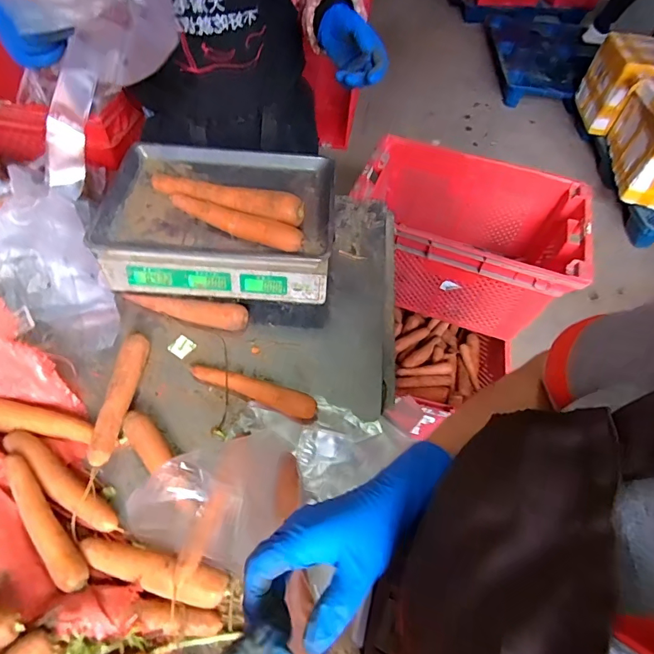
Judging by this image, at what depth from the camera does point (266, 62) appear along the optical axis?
2.443 feet

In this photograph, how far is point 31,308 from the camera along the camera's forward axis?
0.645 m

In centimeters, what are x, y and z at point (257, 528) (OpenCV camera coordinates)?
(-6.9, 19.9, 42.3)

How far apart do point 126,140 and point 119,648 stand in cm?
87.4

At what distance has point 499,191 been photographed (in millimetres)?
1312

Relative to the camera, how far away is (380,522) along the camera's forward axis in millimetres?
305

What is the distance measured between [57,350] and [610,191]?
245.5 centimetres

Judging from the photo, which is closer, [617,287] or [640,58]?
[617,287]

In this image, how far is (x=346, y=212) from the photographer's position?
0.832 m

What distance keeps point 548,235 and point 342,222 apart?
31.39 inches

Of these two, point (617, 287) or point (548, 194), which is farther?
point (617, 287)

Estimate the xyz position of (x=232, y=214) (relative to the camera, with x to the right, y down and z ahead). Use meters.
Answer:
(-0.133, -0.158, 0.605)

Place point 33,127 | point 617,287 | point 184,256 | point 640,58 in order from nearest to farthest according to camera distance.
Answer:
point 184,256
point 33,127
point 617,287
point 640,58

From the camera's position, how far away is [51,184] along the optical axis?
59.2 cm

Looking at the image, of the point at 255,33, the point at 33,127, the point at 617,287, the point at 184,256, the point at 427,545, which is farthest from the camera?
the point at 617,287

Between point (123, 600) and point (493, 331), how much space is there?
1.099m

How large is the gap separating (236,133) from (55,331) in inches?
18.30

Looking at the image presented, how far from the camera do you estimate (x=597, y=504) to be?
188 millimetres

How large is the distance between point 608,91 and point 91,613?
2787mm

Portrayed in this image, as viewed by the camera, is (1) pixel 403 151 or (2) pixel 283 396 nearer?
(2) pixel 283 396

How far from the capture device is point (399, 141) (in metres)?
1.264

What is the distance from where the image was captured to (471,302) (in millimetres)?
1185

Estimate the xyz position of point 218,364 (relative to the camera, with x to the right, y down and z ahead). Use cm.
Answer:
(-15.8, 5.4, 62.4)
